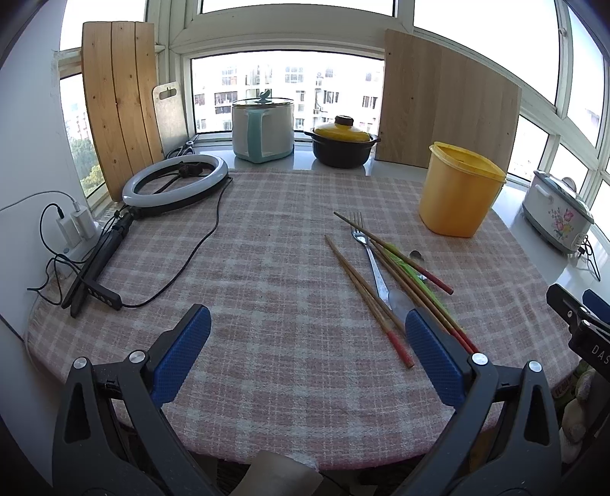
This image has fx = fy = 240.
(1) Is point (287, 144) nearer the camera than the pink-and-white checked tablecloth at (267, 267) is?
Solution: No.
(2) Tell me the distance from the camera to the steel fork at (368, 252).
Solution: 12.9 inches.
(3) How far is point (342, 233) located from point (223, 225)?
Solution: 7.5 inches.
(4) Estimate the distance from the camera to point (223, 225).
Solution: 14.3 inches.
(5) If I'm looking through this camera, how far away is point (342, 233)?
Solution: 14.3 inches.
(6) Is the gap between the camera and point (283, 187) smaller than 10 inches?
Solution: No.
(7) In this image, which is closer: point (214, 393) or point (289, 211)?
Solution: Point (214, 393).
